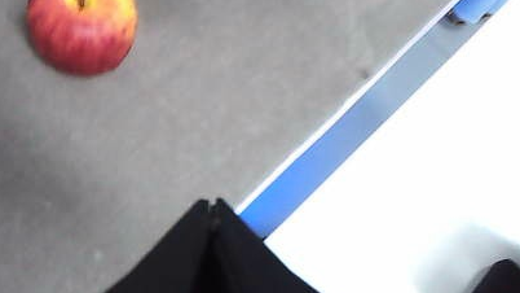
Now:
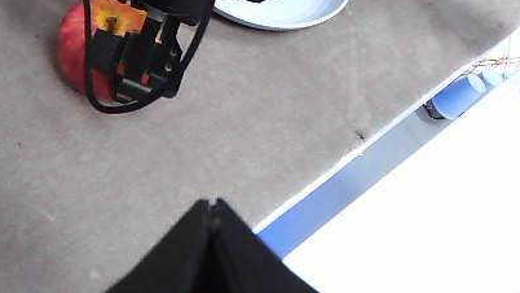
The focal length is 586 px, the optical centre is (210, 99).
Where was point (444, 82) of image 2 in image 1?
[451, 3]
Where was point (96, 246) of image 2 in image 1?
[97, 228]
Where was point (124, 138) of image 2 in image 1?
[113, 111]
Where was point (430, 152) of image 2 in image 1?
[440, 82]
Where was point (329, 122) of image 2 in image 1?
[329, 64]
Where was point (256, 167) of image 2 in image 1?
[255, 123]
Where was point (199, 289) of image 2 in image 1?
on the gripper
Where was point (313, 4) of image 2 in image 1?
out of view
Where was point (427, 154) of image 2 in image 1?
[437, 85]
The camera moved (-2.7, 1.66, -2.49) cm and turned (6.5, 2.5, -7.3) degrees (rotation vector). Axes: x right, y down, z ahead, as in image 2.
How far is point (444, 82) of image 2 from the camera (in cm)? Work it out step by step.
In image 1: (451, 3)
Lens distortion: small
With the camera's turn undone = (451, 3) rotated by (-6.5, -2.5, 7.3) degrees = (425, 100)
Disparity in x = 425 - 444 = -19 px
Pixels from centre = 425 - 210 = 215 px
Depth = (focal length · move right - pixels from centre · move ahead) / disparity = (586 · (-2.7) - 215 · (-2.49)) / (-19) = (-1582.2 - (-535.35)) / (-19) = -1046.85 / (-19) = 55.1 cm
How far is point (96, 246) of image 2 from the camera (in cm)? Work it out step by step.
In image 1: (97, 228)
Lens distortion: small
With the camera's turn undone = (97, 228) rotated by (-6.5, -2.5, 7.3) degrees = (46, 283)
Disparity in x = 46 - 96 = -50 px
Pixels from centre = 46 - 210 = -164 px
Depth = (focal length · move right - pixels from centre · move ahead) / disparity = (586 · (-2.7) - (-164) · (-2.49)) / (-50) = (-1582.2 - 408.36) / (-50) = -1990.56 / (-50) = 39.8 cm
